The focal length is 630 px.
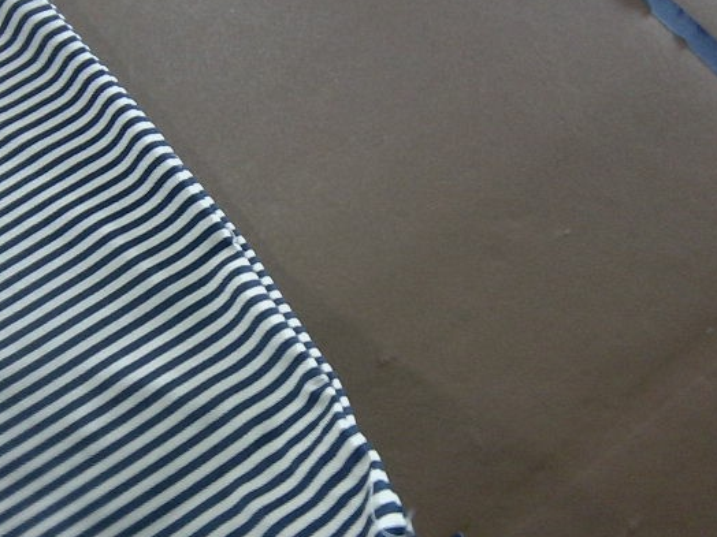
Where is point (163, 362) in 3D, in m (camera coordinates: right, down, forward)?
(-0.064, 0.031, 0.205)

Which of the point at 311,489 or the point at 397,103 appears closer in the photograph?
the point at 311,489

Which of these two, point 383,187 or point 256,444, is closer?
point 256,444

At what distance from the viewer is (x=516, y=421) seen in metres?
0.203

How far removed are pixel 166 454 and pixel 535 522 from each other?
0.376 ft

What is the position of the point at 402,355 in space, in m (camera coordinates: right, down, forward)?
(0.014, 0.029, 0.209)

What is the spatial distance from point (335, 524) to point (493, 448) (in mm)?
54

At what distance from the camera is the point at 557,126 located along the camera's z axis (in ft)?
0.755

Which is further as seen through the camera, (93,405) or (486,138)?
(486,138)

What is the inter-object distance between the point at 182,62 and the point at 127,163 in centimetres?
4.7

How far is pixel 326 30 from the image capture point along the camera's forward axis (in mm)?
243

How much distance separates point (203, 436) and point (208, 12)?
16.2cm

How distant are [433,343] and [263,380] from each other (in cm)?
5.6

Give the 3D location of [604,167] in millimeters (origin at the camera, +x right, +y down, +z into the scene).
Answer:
(86, -36, 225)

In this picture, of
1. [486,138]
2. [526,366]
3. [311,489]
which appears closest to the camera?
[311,489]

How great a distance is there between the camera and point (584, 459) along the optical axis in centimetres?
20.0

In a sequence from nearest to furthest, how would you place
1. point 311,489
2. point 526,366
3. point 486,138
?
point 311,489 < point 526,366 < point 486,138

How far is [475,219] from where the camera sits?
22.1cm

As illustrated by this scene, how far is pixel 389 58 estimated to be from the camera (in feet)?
0.783

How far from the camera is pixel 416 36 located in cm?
24.1

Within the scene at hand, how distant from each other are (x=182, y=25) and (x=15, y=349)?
0.447 feet

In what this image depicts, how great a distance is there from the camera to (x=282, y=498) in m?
0.188

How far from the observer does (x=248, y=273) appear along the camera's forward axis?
20.8 centimetres
